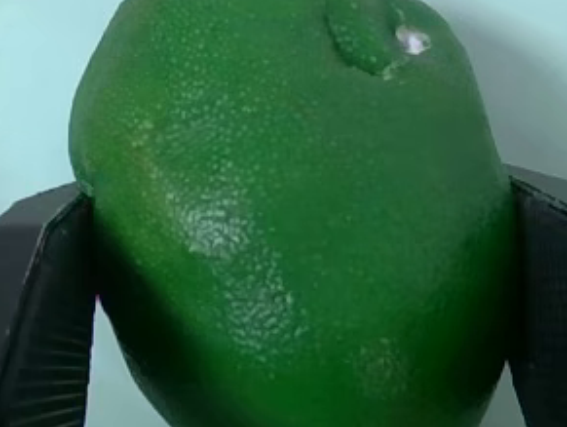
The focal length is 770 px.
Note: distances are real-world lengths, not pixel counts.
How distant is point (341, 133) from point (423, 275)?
0.056ft

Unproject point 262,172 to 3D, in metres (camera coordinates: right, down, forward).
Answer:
(-0.002, -0.004, 0.080)

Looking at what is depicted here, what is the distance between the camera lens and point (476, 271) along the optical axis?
85 mm

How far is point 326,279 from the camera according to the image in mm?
78

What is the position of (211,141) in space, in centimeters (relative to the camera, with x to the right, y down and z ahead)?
(-0.8, -0.8, 8.2)

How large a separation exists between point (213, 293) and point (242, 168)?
1.3cm

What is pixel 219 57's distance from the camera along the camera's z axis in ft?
0.280

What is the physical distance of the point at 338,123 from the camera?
0.083 meters

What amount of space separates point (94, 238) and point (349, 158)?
0.103 feet

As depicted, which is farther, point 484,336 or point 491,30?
point 491,30

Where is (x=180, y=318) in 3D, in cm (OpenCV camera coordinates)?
(-1.1, 1.1, 8.1)

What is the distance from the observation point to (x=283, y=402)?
3.09 inches

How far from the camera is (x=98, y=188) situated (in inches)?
3.47

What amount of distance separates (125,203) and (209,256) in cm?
1.2

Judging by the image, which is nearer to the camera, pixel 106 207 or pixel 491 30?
pixel 106 207

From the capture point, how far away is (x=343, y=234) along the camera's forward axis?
79mm

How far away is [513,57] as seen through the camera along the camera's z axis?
145mm

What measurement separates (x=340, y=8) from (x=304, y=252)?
0.031 metres

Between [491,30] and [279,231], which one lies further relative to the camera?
[491,30]

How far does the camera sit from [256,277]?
7.8 centimetres

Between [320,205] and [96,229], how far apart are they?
0.090ft
